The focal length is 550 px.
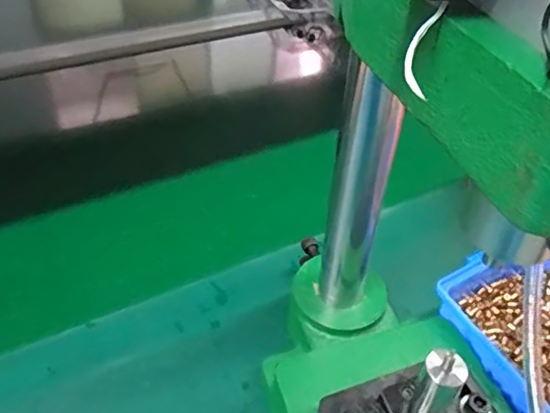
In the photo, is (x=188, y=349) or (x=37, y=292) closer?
(x=188, y=349)

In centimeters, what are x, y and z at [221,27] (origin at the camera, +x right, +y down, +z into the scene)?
(-8.1, -27.4, 81.4)

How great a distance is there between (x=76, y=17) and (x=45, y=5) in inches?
3.34

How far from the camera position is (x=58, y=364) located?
380 mm

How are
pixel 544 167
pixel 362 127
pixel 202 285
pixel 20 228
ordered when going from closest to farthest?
1. pixel 544 167
2. pixel 362 127
3. pixel 202 285
4. pixel 20 228

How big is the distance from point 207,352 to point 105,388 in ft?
0.226

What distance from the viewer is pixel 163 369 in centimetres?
38.0

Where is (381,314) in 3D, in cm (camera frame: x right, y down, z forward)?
(7.3, 7.2, 37.7)

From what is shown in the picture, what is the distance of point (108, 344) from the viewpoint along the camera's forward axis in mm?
391

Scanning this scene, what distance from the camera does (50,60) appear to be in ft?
2.244

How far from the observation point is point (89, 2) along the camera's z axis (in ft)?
3.791

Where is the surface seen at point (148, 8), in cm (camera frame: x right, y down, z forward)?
(-31.8, -50.2, 134.8)

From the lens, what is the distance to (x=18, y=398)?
363mm

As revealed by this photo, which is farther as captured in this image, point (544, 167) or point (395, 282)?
point (395, 282)

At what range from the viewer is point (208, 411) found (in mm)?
364

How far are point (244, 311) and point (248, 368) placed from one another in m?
0.045

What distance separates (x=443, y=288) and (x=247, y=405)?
0.496 feet

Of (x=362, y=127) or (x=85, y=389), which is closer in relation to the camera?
(x=362, y=127)

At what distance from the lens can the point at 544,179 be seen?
115mm

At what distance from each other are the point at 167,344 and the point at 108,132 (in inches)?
37.86

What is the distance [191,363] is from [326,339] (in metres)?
0.095

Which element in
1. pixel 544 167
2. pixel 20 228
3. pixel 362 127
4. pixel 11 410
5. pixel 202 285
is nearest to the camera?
pixel 544 167

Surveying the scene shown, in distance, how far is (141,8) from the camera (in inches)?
52.61
